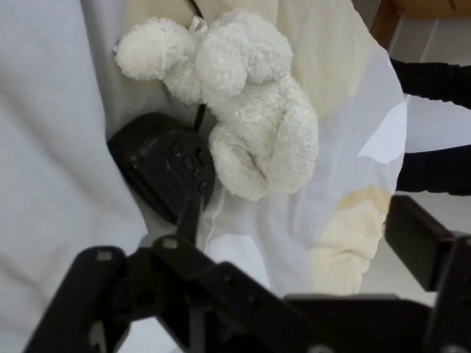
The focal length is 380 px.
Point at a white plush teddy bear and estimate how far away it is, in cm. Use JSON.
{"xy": [221, 64], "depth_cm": 24.9}
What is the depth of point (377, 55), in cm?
50.0
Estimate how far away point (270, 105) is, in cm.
30.0
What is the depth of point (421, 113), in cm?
166.1
